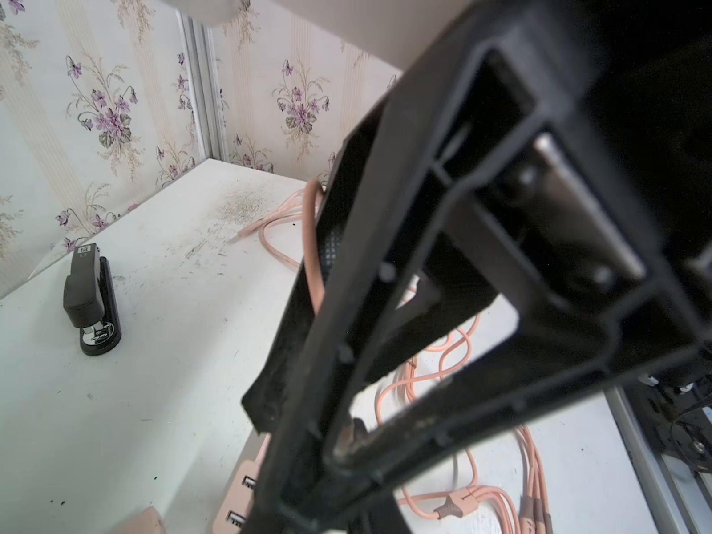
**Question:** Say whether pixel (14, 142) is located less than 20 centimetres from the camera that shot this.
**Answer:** no

